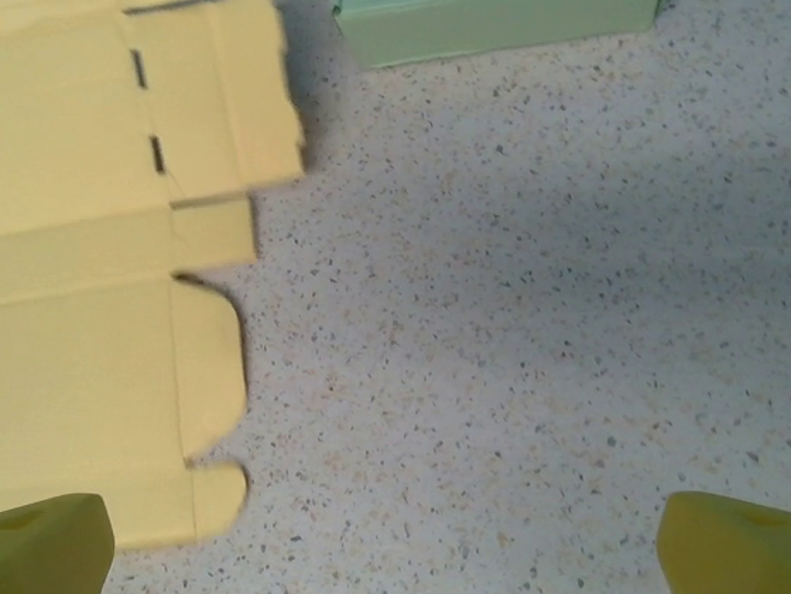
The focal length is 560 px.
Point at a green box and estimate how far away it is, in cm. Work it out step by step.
Location: (399, 16)
Endpoints: (336, 19), (653, 19)
Size in the image = 653 - 336 = 317 px
Real size: about 14.8 cm
Distance = focal length * real size / size in the image = 560 * 14.8 / 317 = 26.1 cm
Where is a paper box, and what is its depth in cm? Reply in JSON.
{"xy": [88, 129], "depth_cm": 30.0}
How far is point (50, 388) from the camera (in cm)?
29.9
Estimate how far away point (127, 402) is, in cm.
29.3
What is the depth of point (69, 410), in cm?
29.6
